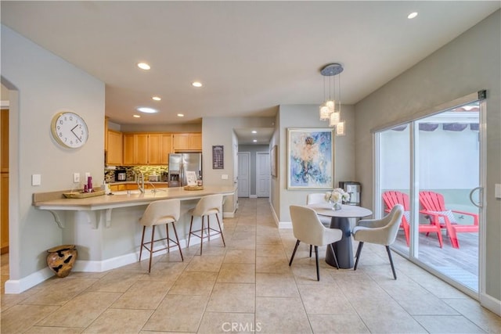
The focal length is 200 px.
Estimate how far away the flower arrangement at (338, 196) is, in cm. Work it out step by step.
Edge pixels: (324, 197), (349, 194)
Actual span ≈ 33.9 cm
Span in pixels = √((349 - 324)² + (197 - 194)²) = 25 px
Distance from the camera = focal length · actual span / span in pixels = 200 · 33.9 / 25 = 271.2 cm
